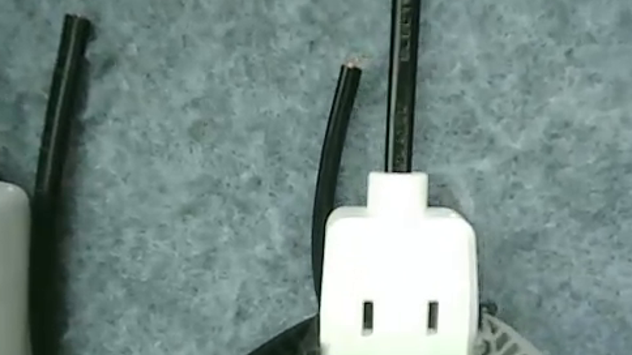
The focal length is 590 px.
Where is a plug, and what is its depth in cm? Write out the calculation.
Pixel: (398, 313)
Opposite edges: (320, 316), (476, 320)
Size in pixels = sqrt((476 - 320)^2 + (320 - 316)^2) = 156 px
Real size: about 3.0 cm
Depth = focal length * real size / size in pixels = 590 * 3.0 / 156 = 11.3 cm
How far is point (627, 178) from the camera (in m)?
0.117
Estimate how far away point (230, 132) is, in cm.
12.2
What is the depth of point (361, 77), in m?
0.116
